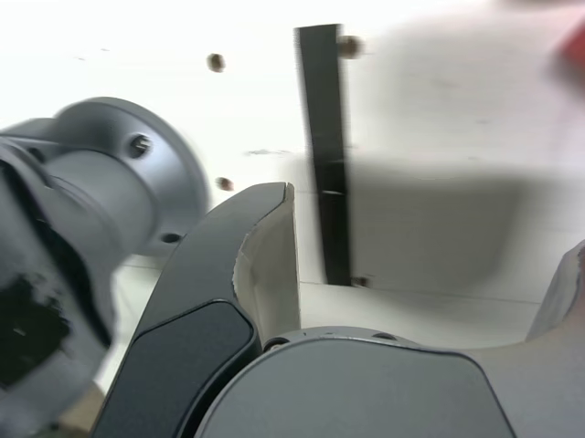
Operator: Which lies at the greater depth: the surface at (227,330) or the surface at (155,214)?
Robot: The surface at (155,214).
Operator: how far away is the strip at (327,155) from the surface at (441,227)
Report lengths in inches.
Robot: 2.8 inches.
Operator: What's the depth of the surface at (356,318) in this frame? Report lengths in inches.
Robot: 9.6 inches.
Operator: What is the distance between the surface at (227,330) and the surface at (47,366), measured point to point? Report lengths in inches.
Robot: 4.9 inches.
